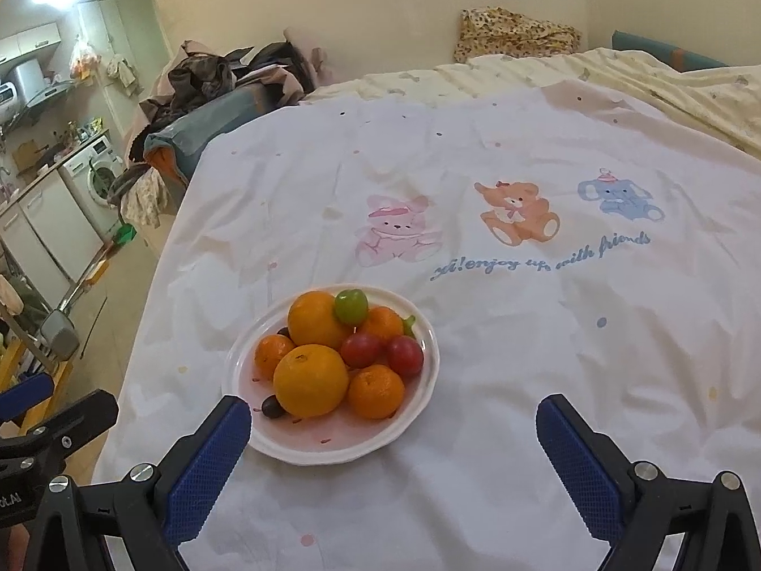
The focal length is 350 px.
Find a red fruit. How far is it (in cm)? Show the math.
Pixel: (361, 348)
Opposite edges: (350, 366), (370, 334)
Size in the image = sqrt((370 - 350)^2 + (366 - 334)^2) = 38 px
Physical size ≈ 3.2 cm
Depth = focal length * physical size / size in the image = 350 * 3.2 / 38 = 29.5 cm
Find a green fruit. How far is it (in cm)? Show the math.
Pixel: (351, 304)
Opposite edges: (351, 289), (351, 326)
Size in the image = 326 - 289 = 37 px
Physical size ≈ 3.3 cm
Depth = focal length * physical size / size in the image = 350 * 3.3 / 37 = 31.2 cm
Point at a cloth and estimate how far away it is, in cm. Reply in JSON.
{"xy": [490, 30], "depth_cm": 118.8}
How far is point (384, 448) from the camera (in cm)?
25.4
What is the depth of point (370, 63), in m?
1.33
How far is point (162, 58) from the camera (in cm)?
229.7
